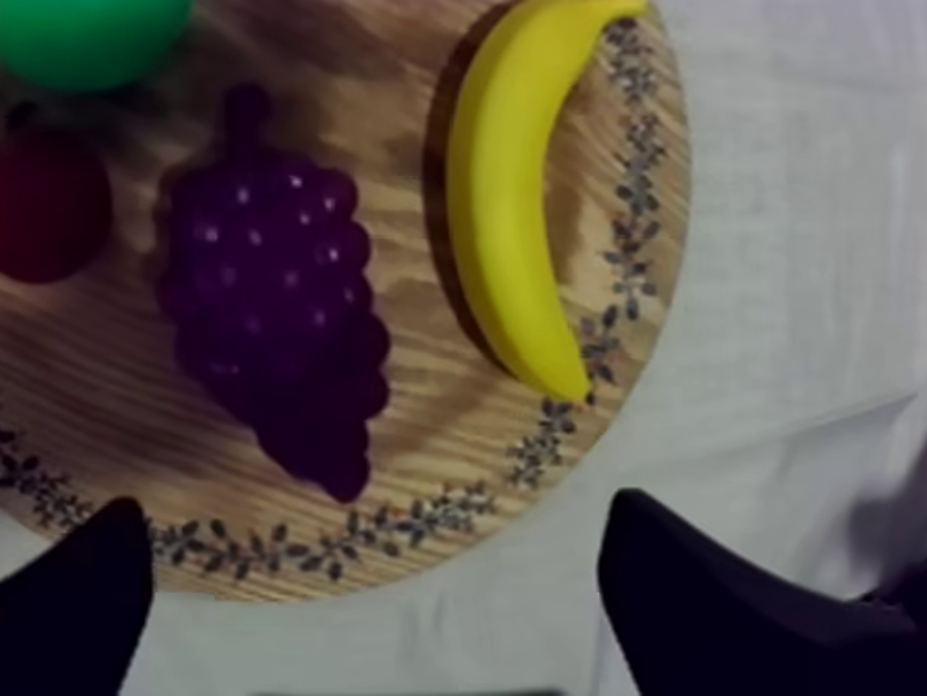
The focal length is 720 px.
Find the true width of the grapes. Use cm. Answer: approximately 6.2 cm
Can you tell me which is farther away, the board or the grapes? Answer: the board
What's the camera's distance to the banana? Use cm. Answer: approximately 22.6 cm
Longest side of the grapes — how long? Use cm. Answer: approximately 12.8 cm
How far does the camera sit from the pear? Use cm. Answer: approximately 17.6 cm
